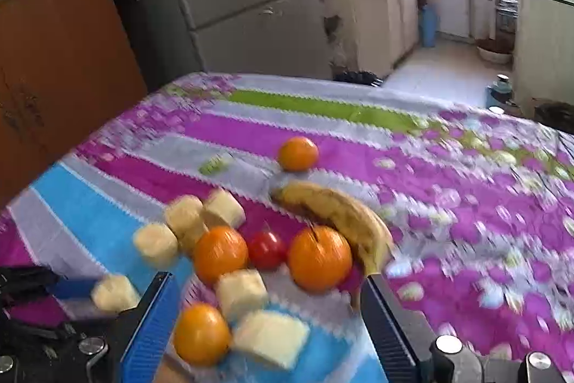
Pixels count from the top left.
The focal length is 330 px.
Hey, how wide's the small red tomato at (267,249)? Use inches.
approx. 1.0in

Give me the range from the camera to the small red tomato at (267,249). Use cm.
approx. 23.5cm

